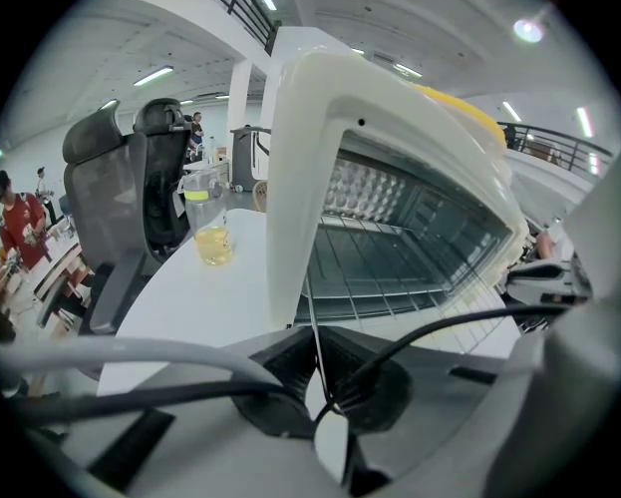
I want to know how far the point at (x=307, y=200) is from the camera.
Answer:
2.6 inches
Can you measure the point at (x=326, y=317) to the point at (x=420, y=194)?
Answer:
14.3 inches
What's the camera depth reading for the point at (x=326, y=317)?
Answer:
8.2 inches
